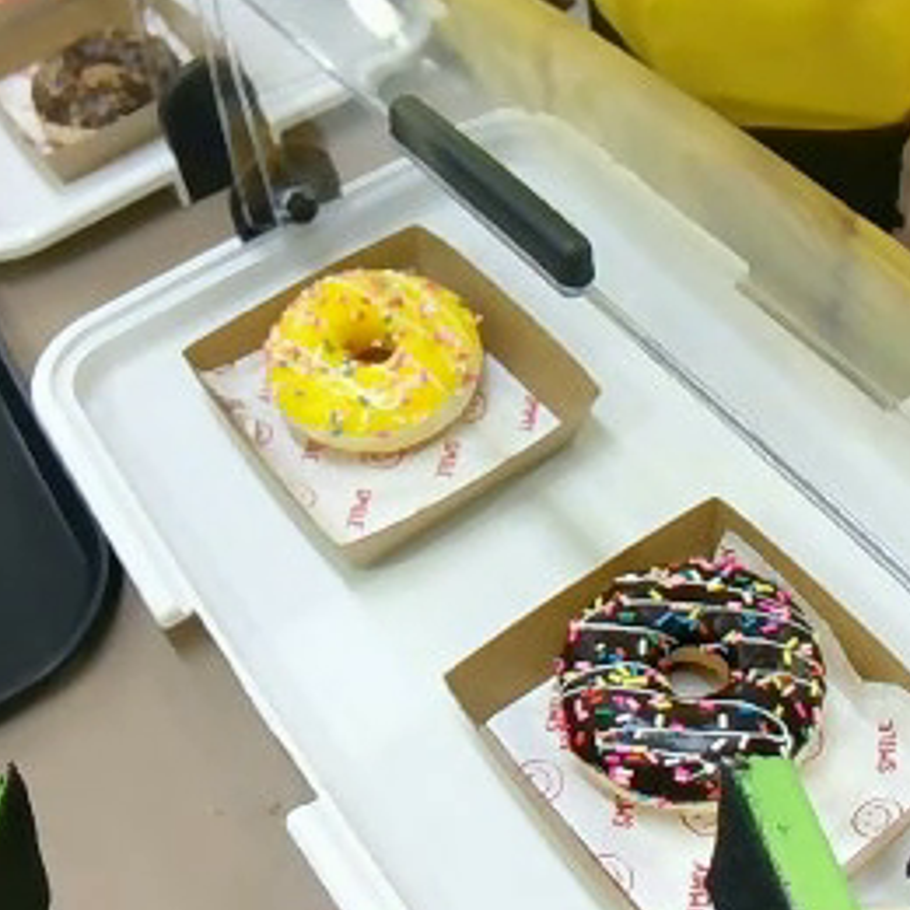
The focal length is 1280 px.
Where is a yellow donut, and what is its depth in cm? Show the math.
Pixel: (372, 351)
Edge pixels: (267, 362), (481, 362)
Size in pixels = 481 - 267 = 214 px
Physical size ≈ 9.5 cm
Distance = focal length · physical size / size in pixels = 1280 · 9.5 / 214 = 56.8 cm
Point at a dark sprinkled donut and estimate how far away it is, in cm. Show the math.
Pixel: (708, 614)
Edge pixels: (563, 713), (821, 651)
Size in pixels = √((821 - 563)² + (713 - 651)²) = 265 px
Physical size ≈ 9.7 cm
Distance = focal length · physical size / size in pixels = 1280 · 9.7 / 265 = 46.9 cm
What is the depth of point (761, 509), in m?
0.51
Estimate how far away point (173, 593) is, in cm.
51.8
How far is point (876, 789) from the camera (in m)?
0.43
